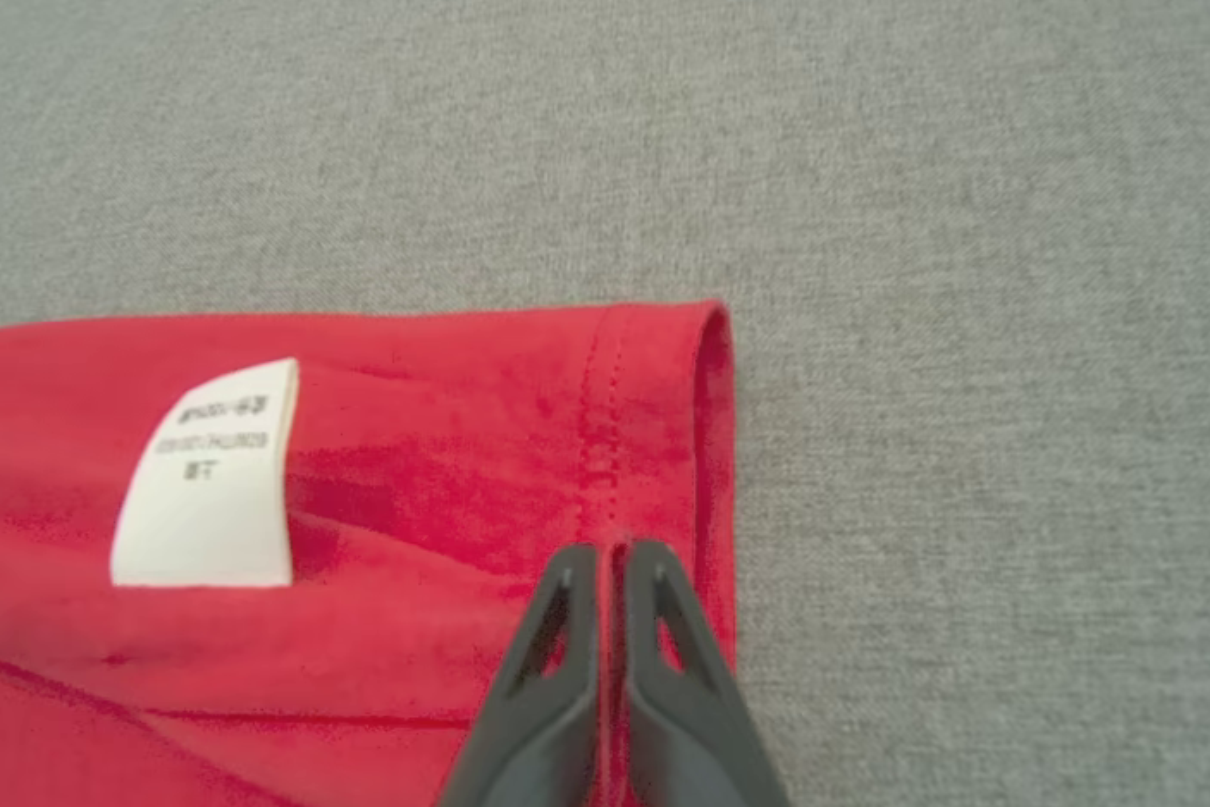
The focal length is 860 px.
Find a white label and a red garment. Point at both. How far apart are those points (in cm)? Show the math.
White label: pixel (203, 537), depth ≈ 12.2 cm
Red garment: pixel (95, 790), depth ≈ 13.4 cm
Difference in the image plane ≈ 4.7 cm
Depth difference = 13.4 - 12.2 = 1.2 cm
Total distance = sqrt(difference in the image plane^2 + depth difference^2) = sqrt(4.7^2 + 1.2^2) = 4.9 cm
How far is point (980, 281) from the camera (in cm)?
14.6
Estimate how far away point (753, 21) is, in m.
0.19
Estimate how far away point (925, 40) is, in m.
0.18
